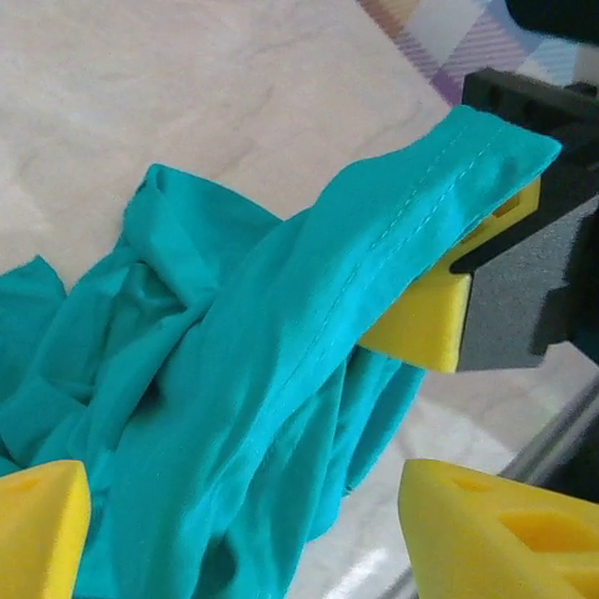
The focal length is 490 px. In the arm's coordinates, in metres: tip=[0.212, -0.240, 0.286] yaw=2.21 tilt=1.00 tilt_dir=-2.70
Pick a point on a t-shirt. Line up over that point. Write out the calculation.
T-shirt: pixel (397, 225)
Spot straight below the gripper: (123, 551)
Error right in the picture ≈ 0.021 m
Error up in the picture ≈ 0.043 m
Picture right, in the arm's axes = (cos(yaw), sin(yaw)) = (cos(2.21), sin(2.21)) = (-0.597, 0.803)
Picture up, in the arm's axes = (-sin(yaw), cos(yaw)) = (-0.803, -0.597)
Move = error right · picture right + error up · picture up = 0.021 · (-0.597, 0.803) + 0.043 · (-0.803, -0.597) = (-0.047, -0.009) m
Goal = tip + move = (0.212, -0.240) + (-0.047, -0.009) = (0.165, -0.249) m
Distance to move = √((-0.047)² + (-0.009)²) = 0.048 m
Lined up before moving (within 0.02 m)? 0.048 ≥ 0.02, so no
